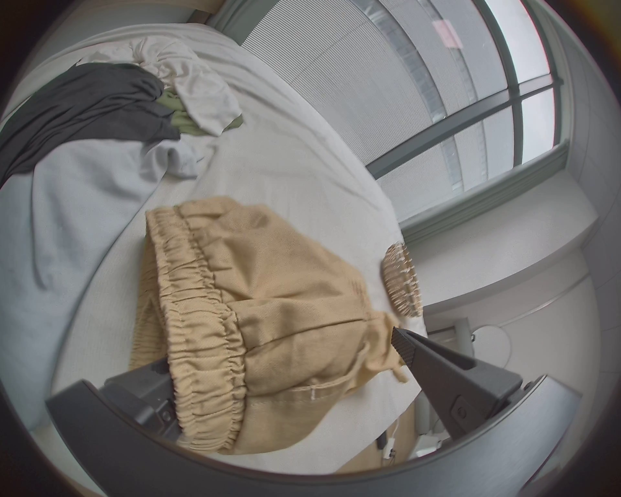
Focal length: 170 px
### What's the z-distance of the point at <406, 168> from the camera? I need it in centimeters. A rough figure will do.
~122 cm

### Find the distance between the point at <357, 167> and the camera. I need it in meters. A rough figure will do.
~0.92 m

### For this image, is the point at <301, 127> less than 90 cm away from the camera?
yep

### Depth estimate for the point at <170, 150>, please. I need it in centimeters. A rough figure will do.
~14 cm

